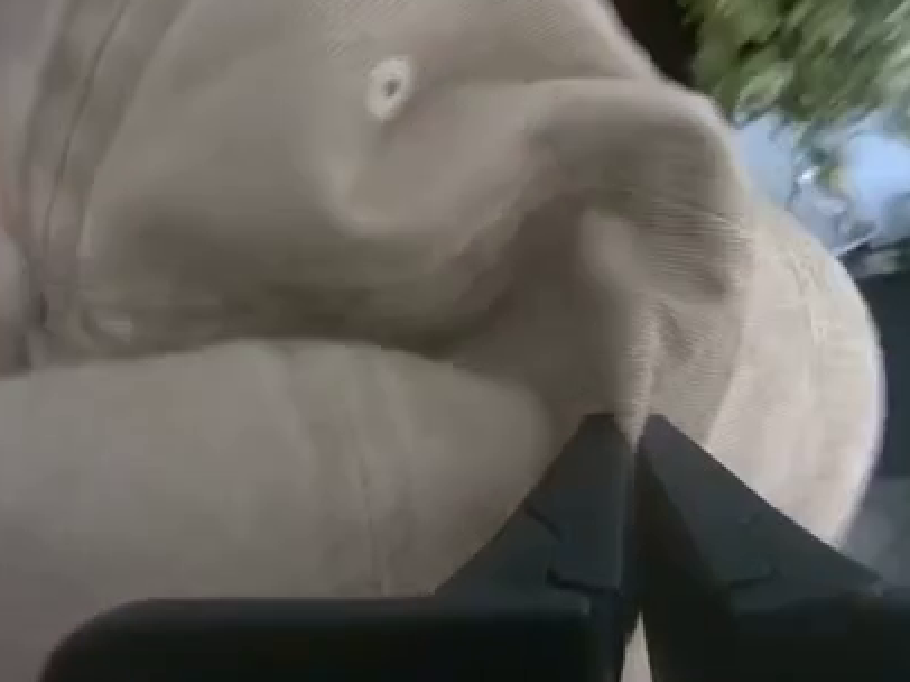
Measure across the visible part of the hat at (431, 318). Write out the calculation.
Real span ≈ 14.7 cm
Edge pixels: (25, 318), (868, 318)
Span in the image = 868 − 25 = 843 px
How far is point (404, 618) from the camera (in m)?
0.035
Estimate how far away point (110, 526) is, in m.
0.087
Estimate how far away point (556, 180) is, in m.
0.101
